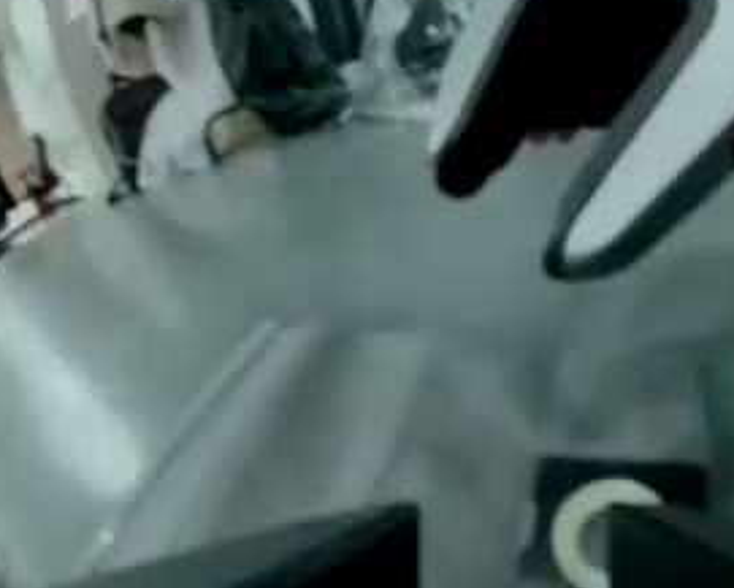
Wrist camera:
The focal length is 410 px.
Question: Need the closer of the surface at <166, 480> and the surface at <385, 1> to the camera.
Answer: The surface at <166, 480>

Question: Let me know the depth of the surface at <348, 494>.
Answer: 24.1 centimetres

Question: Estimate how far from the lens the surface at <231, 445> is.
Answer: 30.7 centimetres

